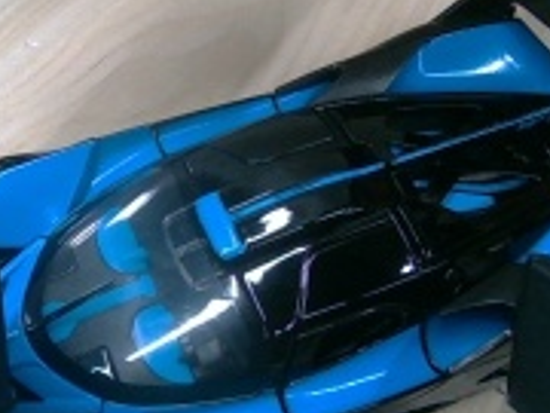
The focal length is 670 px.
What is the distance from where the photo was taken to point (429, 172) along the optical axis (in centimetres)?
9.9

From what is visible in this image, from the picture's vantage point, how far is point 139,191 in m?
0.098

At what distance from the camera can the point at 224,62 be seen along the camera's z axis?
0.544 feet

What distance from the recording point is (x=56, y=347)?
0.087 meters

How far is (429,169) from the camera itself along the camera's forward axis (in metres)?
0.100

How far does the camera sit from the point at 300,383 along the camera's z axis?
8.8 centimetres

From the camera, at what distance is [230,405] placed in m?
0.085

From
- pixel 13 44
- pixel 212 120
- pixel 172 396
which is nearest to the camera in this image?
pixel 172 396

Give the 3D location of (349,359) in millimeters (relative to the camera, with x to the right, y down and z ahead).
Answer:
(10, 21, 90)

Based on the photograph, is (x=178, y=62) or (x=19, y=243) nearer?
(x=19, y=243)

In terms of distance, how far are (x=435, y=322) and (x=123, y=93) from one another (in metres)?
0.096

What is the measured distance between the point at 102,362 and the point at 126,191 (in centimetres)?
2.6

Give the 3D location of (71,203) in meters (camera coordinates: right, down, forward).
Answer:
(-0.031, 0.000, 0.100)

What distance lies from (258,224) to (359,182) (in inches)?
0.63

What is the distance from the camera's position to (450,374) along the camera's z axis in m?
0.092

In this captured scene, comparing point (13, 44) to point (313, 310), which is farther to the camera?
point (13, 44)

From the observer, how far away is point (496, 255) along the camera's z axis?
98mm

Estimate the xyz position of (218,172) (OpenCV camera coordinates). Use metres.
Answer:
(-0.009, -0.005, 0.098)

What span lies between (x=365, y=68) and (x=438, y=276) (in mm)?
35

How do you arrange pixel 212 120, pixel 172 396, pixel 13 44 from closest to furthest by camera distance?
pixel 172 396, pixel 212 120, pixel 13 44

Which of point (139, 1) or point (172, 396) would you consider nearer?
point (172, 396)

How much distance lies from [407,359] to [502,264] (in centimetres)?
2.0
